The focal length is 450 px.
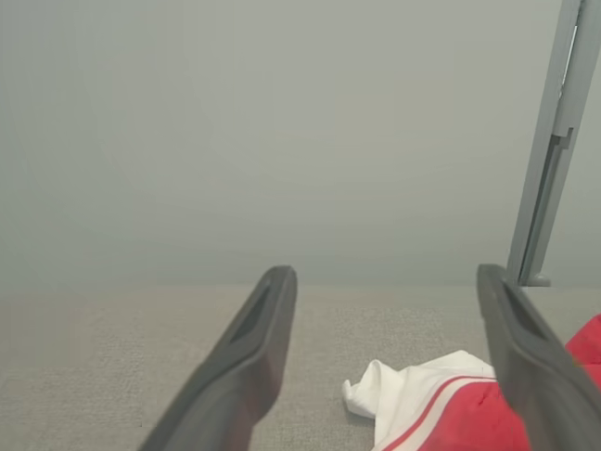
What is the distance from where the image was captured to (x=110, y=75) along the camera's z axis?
65.2cm

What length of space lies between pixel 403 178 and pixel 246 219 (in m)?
0.247

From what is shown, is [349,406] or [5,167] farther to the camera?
[5,167]

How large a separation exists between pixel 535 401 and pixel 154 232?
2.324ft

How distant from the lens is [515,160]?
2.220 feet

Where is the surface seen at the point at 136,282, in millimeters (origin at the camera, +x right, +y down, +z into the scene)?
(-245, 89, 760)

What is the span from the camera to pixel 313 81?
0.646 meters

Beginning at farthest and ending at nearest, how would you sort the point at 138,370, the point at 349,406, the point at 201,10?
the point at 201,10 → the point at 138,370 → the point at 349,406

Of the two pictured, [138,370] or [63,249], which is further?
[63,249]

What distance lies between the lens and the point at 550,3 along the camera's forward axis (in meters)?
0.595

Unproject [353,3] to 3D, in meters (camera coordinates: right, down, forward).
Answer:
(0.071, -0.291, 0.608)

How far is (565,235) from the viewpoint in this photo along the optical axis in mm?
727

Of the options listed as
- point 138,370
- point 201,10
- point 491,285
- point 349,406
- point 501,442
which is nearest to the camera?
point 491,285

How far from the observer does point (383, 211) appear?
28.03 inches

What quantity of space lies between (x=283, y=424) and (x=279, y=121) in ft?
1.537

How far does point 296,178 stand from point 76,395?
17.22 inches

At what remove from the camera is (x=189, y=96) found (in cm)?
65.8

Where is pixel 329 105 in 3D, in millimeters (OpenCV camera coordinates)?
(43, -169, 657)

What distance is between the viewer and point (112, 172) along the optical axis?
0.699 m

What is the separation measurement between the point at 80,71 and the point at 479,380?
621mm

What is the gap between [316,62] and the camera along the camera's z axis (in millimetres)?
638

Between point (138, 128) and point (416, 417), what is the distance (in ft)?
1.844
